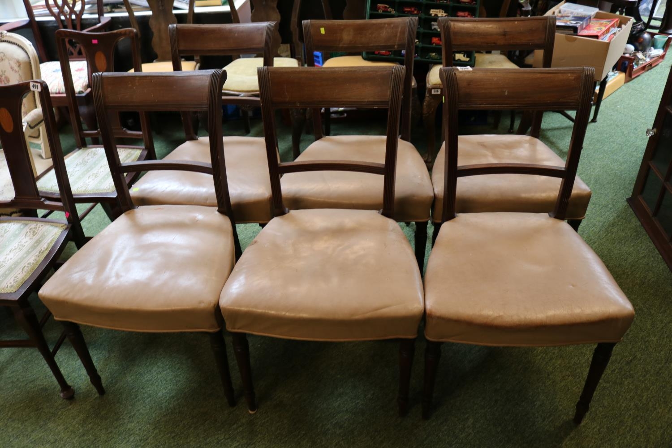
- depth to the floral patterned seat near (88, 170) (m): 1.947
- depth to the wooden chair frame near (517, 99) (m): 1.446
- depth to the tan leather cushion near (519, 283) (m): 1.339
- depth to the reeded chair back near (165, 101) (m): 1.512
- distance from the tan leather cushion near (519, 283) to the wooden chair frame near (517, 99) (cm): 42.9
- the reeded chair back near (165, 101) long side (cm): 54.0
